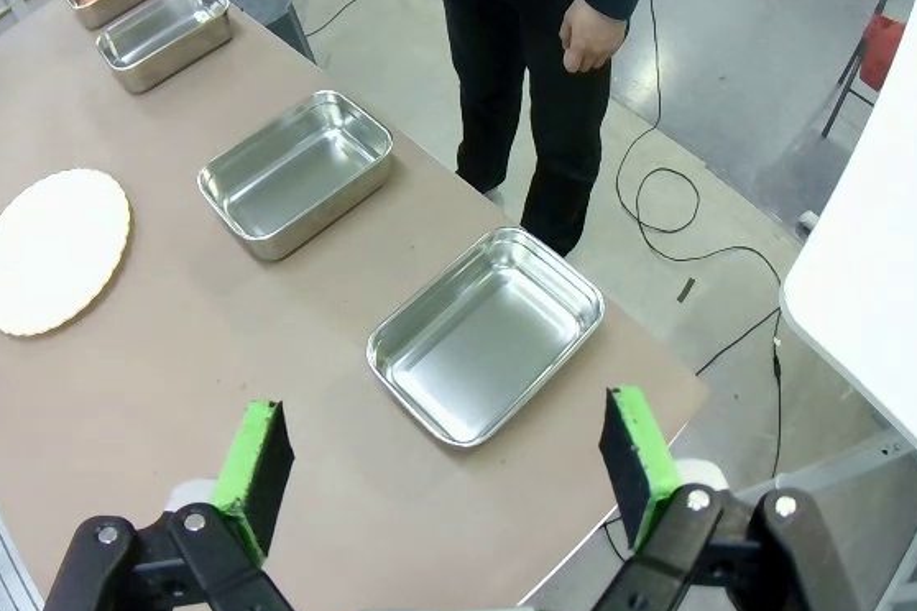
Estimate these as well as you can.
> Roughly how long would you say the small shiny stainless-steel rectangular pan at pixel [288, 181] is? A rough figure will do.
8 inches
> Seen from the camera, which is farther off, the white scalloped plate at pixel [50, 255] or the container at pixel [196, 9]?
the container
